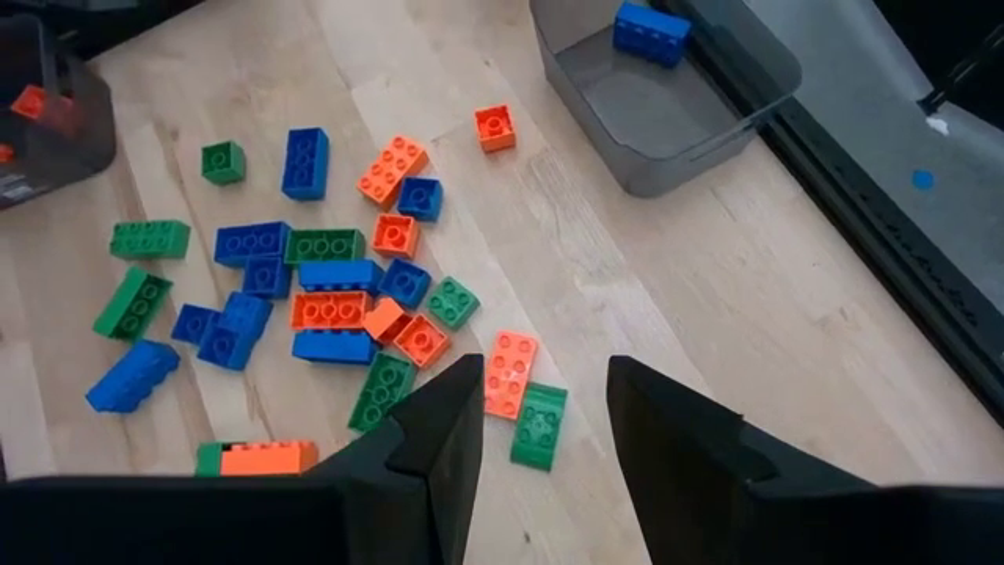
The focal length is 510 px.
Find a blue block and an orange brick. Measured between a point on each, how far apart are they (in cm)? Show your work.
Blue block: at (151, 360), depth: about 42.2 cm
Orange brick: at (510, 361), depth: about 39.5 cm
Gap in the image plane: about 30.1 cm
Depth gap = 42.2 - 39.5 = 2.7 cm
Distance = sqrt(gap in the image plane^2 + depth gap^2) = sqrt(30.1^2 + 2.7^2) = 30.2 cm
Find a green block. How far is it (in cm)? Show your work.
Location: (130, 311)
Edge pixels: (112, 338), (153, 275)
Size in the image = sqrt((153 - 112)^2 + (338 - 275)^2) = 75 px
Real size: about 6.2 cm
Distance = focal length * real size / size in the image = 510 * 6.2 / 75 = 42.2 cm
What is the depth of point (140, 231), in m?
0.471
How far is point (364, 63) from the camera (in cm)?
51.9
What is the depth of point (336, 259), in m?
0.438
